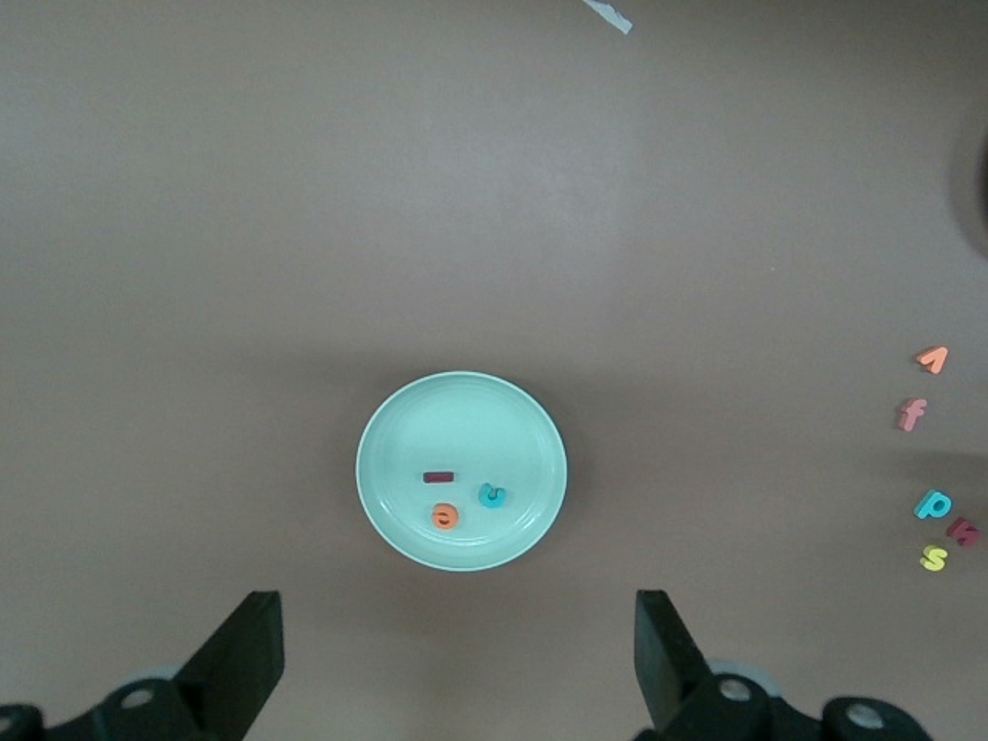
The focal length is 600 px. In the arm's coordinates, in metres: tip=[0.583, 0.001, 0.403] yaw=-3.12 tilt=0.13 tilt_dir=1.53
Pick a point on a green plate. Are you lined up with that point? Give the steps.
Green plate: pixel (463, 403)
Going straight down, the gripper lands at: (490, 348)
Error right in the image ≈ -0.027 m
Error up in the image ≈ -0.051 m
Image right, in the arm's axes = (cos(yaw), sin(yaw)) = (cos(-3.12), sin(-3.12)) = (-1.000, -0.022)
Image up, in the arm's axes = (-sin(yaw), cos(yaw)) = (0.022, -1.000)
Move = error right * image right + error up * image up = -0.027 * (-1.000, -0.022) + (-0.051) * (0.022, -1.000) = (0.026, 0.052) m
Target = tip + move = (0.583, 0.001) + (0.026, 0.052) = (0.609, 0.053) m
Length of the move = sqrt(0.026^2 + 0.052^2) = 0.058 m
Lined up (within 0.02 m)? 0.058 >= 0.02, so no
